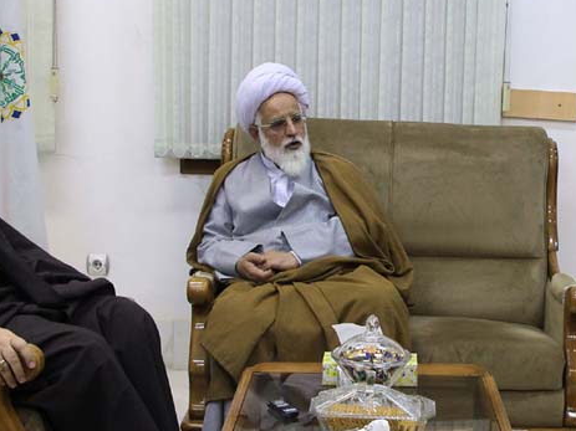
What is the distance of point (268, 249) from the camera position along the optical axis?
3.87m

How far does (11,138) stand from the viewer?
427 centimetres

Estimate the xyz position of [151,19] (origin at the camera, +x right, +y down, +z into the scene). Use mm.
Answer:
(-586, -846, 4567)

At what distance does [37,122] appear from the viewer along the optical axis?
4.52 m

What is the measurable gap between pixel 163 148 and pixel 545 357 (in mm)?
1895

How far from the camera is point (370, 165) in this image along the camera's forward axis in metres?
4.14

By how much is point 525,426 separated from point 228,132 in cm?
163

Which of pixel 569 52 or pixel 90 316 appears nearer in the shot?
pixel 90 316

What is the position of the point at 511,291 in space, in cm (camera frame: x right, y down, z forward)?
(86, 29, 400)

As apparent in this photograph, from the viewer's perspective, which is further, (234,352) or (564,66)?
(564,66)

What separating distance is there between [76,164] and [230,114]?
72 cm

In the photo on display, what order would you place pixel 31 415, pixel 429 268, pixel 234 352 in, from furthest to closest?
pixel 429 268
pixel 234 352
pixel 31 415

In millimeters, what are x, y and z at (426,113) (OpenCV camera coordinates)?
(595, -440, 4490)

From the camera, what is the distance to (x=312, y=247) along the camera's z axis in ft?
12.6

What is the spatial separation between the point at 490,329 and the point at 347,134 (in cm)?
100

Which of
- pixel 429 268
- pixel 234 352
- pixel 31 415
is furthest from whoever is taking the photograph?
pixel 429 268

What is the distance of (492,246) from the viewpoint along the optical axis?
13.3 ft

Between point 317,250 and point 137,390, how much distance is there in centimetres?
91

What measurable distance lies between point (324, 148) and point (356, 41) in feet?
1.95

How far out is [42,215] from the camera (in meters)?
4.34

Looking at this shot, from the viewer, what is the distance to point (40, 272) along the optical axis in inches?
133

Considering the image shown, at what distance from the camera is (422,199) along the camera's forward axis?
4091mm

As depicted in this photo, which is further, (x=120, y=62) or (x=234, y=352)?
(x=120, y=62)
